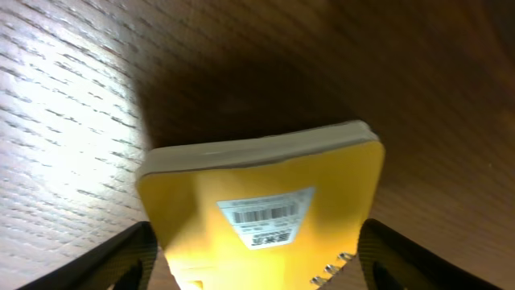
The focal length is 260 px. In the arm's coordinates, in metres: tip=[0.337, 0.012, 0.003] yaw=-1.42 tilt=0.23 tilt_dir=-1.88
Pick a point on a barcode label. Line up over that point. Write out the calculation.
Barcode label: pixel (265, 201)
Where the gripper would land: (254, 239)
Error right in the image ≈ 0.003 m
Error up in the image ≈ 0.021 m
Image right, in the arm's axes = (cos(yaw), sin(yaw)) = (cos(-1.42), sin(-1.42)) = (0.150, -0.989)
Image up, in the arm's axes = (-sin(yaw), cos(yaw)) = (0.989, 0.150)
Move = error right × image right + error up × image up = 0.003 × (0.150, -0.989) + 0.021 × (0.989, 0.150) = (0.021, 0.000) m
Goal = tip + move = (0.337, 0.012) + (0.021, 0.000) = (0.358, 0.012) m
Length of the move = √(0.021² + 0.000²) = 0.021 m
Already lined up (within 0.02 m)? 0.021 ≥ 0.02, so no
